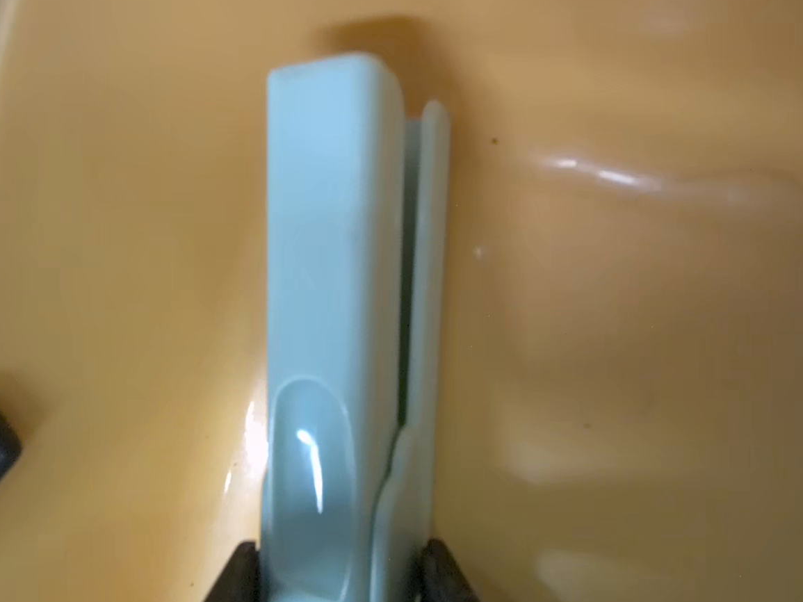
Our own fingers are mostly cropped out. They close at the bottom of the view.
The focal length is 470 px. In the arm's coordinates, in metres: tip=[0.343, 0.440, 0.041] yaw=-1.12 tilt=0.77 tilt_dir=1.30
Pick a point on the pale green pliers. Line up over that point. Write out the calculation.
Pale green pliers: at (333, 251)
Where the gripper would land: (345, 570)
Error right in the image ~ 0.012 m (measured in the arm's xy plane; from this camera angle, the point appears left of the landing spot)
Error up in the image ~ 0.057 m
Image right, in the arm's axes = (cos(yaw), sin(yaw)) = (cos(-1.12), sin(-1.12)) = (0.436, -0.900)
Image up, in the arm's axes = (-sin(yaw), cos(yaw)) = (0.900, 0.436)
Move = error right * image right + error up * image up = 0.012 * (0.436, -0.900) + 0.057 * (0.900, 0.436) = (0.057, 0.014) m
New position = tip + move = (0.343, 0.440) + (0.057, 0.014) = (0.400, 0.454) m
Distance to move = sqrt(0.057**2 + 0.014**2) = 0.059 m
Lined up before the move (within 0.02 m)? 0.059 >= 0.02, so no
